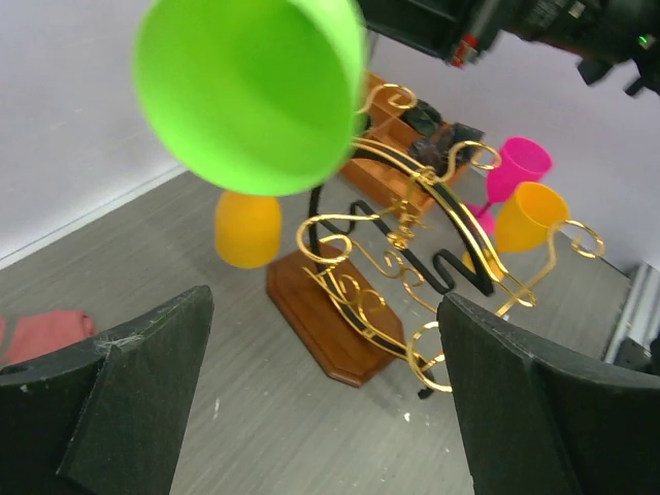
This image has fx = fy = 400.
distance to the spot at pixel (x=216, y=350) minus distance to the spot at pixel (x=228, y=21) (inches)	14.5
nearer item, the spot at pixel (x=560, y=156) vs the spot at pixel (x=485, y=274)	spot at pixel (x=485, y=274)
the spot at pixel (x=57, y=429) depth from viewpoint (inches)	2.5
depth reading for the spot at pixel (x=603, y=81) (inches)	26.4
